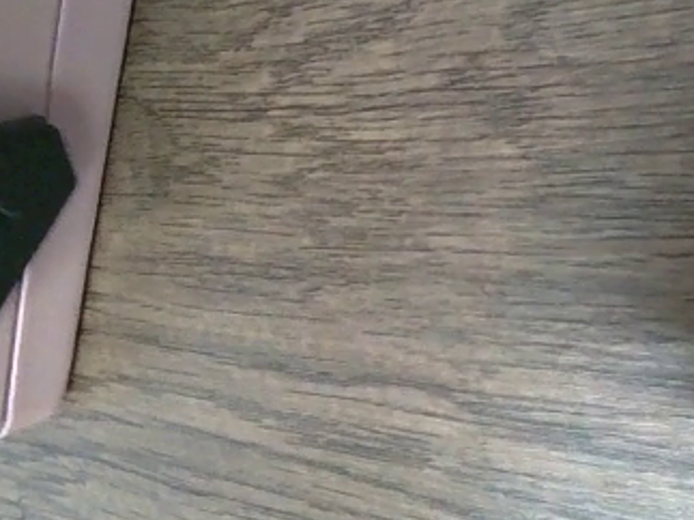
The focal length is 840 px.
* **farther item, pixel <325, 308> vs pixel <622, 16>:** Pixel <325, 308>.
* **camera proximity pixel <624, 162> vs pixel <203, 323>:** Pixel <624, 162>.
* **straight-line distance pixel <273, 508> to pixel <624, 162>:** 102 millimetres.
* **foreground pick, pixel <273, 508> vs pixel <548, 239>:** Pixel <548, 239>.
* **pixel <557, 319> depth from viewpoint:** 115 millimetres.
* **pixel <325, 308> ↔ pixel <622, 16> distance:** 70 millimetres.
